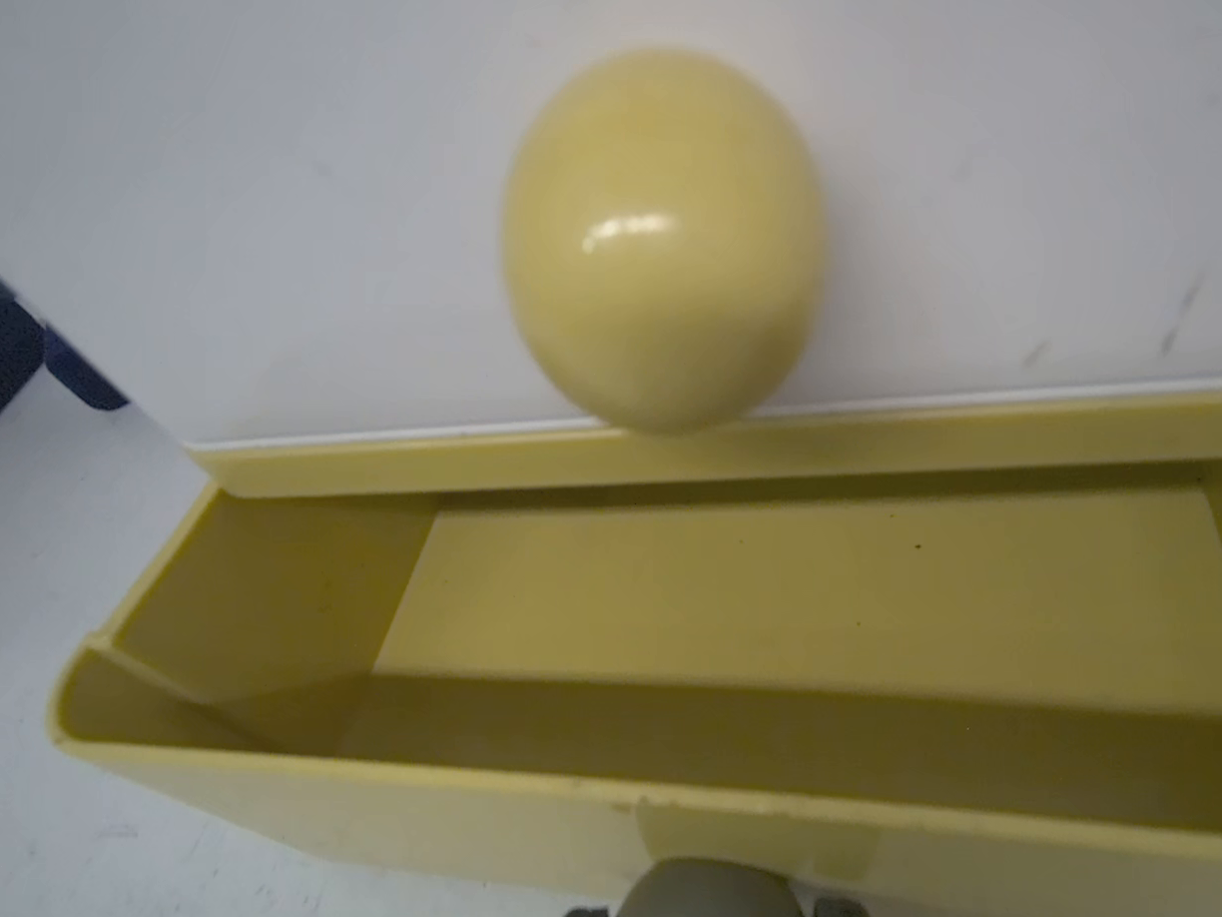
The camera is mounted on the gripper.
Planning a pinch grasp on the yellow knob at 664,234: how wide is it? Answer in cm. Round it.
About 3 cm, judging by the image.
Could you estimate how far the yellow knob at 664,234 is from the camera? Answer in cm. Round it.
Estimated at 5 cm.
